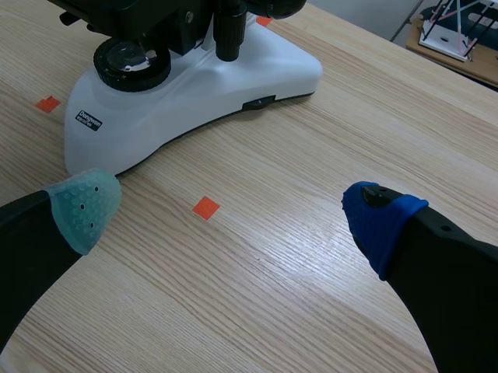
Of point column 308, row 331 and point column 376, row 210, point column 376, row 210 is higher.
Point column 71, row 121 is 5cm above the tabletop.
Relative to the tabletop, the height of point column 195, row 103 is 5cm.
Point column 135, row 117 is 6cm above the tabletop.
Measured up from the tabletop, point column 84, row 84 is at 6cm.
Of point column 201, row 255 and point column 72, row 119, point column 201, row 255 is lower.
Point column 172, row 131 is 3cm above the tabletop.
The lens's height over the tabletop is 28cm.
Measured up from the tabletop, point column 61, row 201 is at 19cm.
